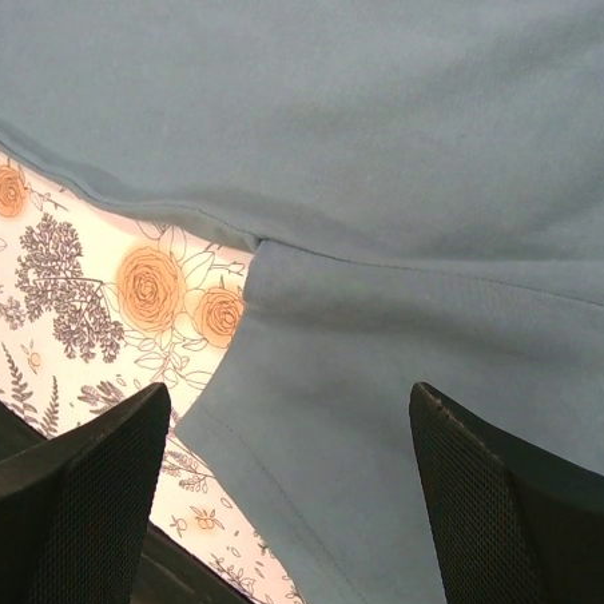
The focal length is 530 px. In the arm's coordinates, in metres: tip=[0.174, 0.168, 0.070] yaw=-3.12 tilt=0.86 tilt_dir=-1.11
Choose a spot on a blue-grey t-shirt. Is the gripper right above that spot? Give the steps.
Blue-grey t-shirt: at (469, 187)
Where the gripper would land: (358, 361)
Offset right in the picture: about 0.038 m
Offset up in the picture: about 0.062 m
Picture right, in the arm's axes = (cos(yaw), sin(yaw)) = (cos(-3.12), sin(-3.12)) = (-1.000, -0.022)
Picture up, in the arm's axes = (-sin(yaw), cos(yaw)) = (0.022, -1.000)
Move = offset right * picture right + offset up * picture up = 0.038 * (-1.000, -0.022) + 0.062 * (0.022, -1.000) = (-0.037, -0.063) m
Target = tip + move = (0.174, 0.168) + (-0.037, -0.063) = (0.137, 0.105) m
Length of the move = sqrt((-0.037)^2 + (-0.063)^2) = 0.073 m
Lined up (within 0.02 m)? 0.073 >= 0.02, so no
